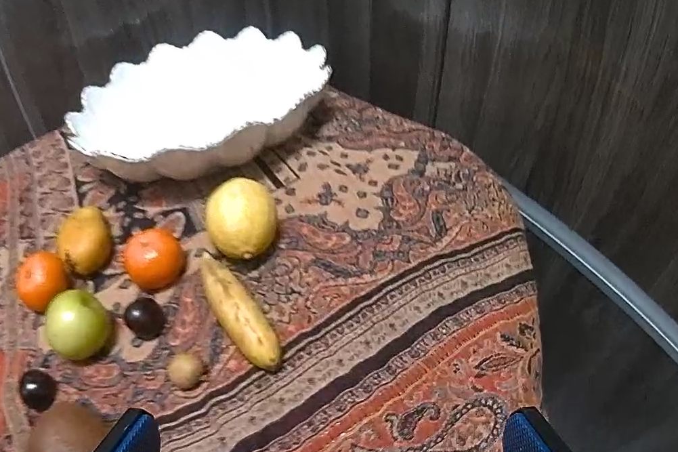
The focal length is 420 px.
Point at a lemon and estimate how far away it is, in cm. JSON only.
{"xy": [240, 211], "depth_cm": 28.1}
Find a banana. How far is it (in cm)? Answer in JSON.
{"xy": [236, 309], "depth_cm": 25.3}
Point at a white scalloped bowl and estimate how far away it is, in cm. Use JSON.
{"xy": [202, 108], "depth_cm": 44.9}
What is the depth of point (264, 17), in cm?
62.0
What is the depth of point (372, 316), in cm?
27.7
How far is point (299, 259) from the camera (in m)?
0.311
